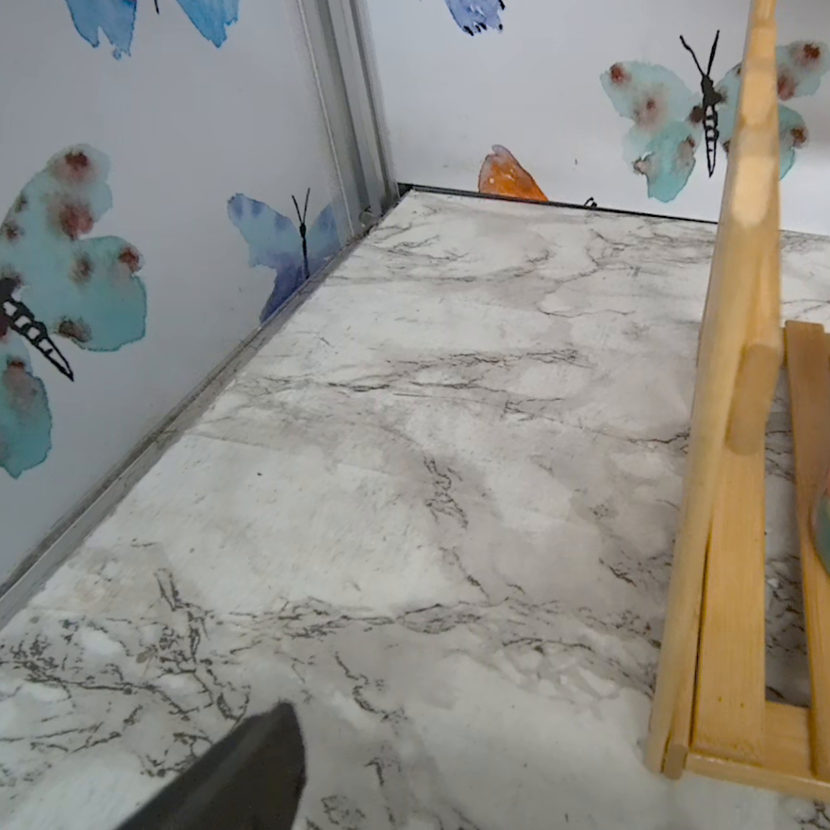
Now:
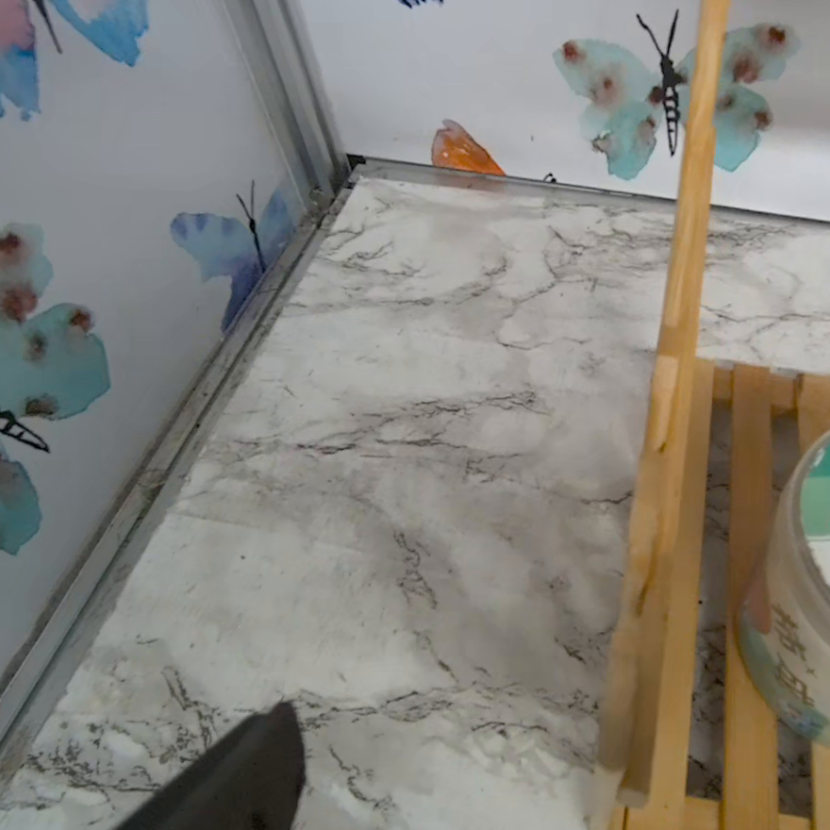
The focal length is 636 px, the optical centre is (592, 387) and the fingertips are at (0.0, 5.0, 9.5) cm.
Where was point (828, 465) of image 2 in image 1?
out of view
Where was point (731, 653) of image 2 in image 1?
[807, 562]
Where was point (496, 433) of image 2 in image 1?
[536, 381]
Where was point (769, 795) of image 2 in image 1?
out of view
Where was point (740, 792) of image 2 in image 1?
out of view
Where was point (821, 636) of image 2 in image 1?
out of view
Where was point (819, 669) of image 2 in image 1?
out of view
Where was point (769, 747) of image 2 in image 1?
out of view
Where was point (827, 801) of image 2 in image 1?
out of view
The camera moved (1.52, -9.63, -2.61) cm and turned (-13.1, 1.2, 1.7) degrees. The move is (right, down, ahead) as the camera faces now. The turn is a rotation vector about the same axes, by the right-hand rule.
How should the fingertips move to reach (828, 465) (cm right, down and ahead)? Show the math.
In image 1: out of view, so can't triangulate
Estimated depth ≈ 20.2 cm
Right of the camera ≈ 7.5 cm
Down from the camera ≈ 2.3 cm
Offset = (right, down, depth) - fingertips = (7.5, 2.3, 20.2) - (0.0, 5.0, 9.5) = (7.5, -2.7, 10.7) cm
If I closed now, would that point be between the fingertips? no
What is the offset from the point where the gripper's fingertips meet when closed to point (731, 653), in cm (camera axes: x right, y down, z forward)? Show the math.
In image 1: (807, 562)
Lens distortion: small
Without the rotation = (807, 562) rotated by (13.1, -1.2, -1.7) degrees = (788, 406)
Parallax in y = 406 - 653 = -247 px
Pixels from centre = 406 - 387 = 19 px
Depth = (focal length × move down - pixels from centre × move ahead) / parallax = (636 × (-9.63) - 19 × (-2.61)) / (-247) = (-6124.68 - (-49.59)) / (-247) = -6075.09 / (-247) = 24.6 cm
Right of the camera ≈ 5.4 cm
Down from the camera ≈ 9.6 cm
Offset = (right, down, depth) - fingertips = (5.4, 9.6, 24.6) - (0.0, 5.0, 9.5) = (5.4, 4.6, 15.1) cm
If I closed now, would that point be between the fingertips? no
